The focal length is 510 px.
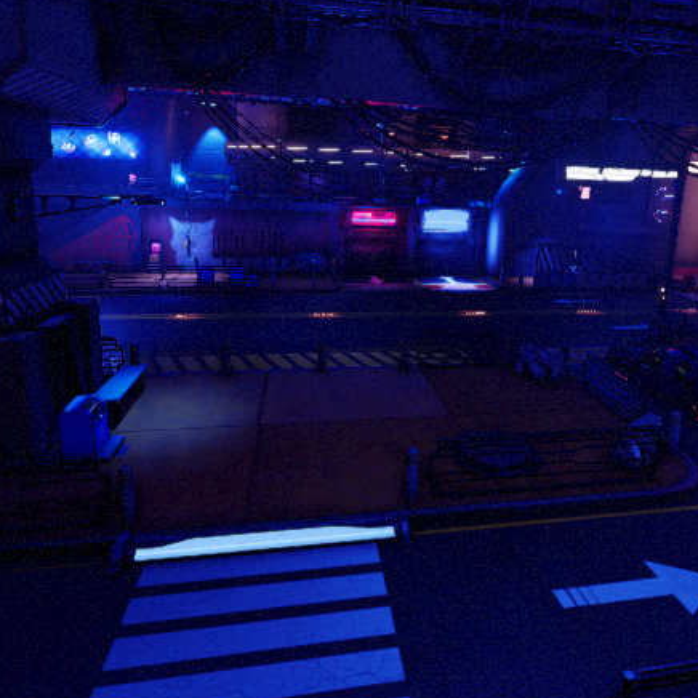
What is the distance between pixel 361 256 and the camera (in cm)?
3608

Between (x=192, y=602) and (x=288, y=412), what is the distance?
6.12 m

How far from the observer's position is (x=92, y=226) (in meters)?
33.1

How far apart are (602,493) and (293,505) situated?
6.16 m

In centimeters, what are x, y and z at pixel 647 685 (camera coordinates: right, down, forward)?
(306, 338, 540)

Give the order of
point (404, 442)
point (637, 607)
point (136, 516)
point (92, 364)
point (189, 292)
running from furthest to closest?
point (189, 292)
point (92, 364)
point (404, 442)
point (136, 516)
point (637, 607)

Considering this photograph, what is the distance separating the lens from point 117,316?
2408 cm

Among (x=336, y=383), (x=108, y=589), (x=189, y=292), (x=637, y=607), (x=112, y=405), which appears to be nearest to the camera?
(x=637, y=607)

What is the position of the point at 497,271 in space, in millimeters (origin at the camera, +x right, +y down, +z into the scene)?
(10359, -5494, 34402)

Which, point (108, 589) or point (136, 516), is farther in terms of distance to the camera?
point (136, 516)

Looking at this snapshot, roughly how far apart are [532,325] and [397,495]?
1543 cm

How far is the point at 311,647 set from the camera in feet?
24.8

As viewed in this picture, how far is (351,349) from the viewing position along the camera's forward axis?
1972 centimetres

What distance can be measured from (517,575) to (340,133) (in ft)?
118

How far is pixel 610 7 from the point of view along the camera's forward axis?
33.5ft

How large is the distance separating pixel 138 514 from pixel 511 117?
28.4 m

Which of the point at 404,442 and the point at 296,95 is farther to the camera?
the point at 296,95

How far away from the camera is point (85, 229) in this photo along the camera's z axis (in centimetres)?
3315

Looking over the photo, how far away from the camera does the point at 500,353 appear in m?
19.5

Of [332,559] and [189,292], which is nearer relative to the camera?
[332,559]

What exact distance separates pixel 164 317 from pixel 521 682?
2074 centimetres

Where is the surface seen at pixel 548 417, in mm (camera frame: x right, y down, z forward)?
(5424, 1781, 13719)

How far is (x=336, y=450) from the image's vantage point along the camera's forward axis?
12.1 m
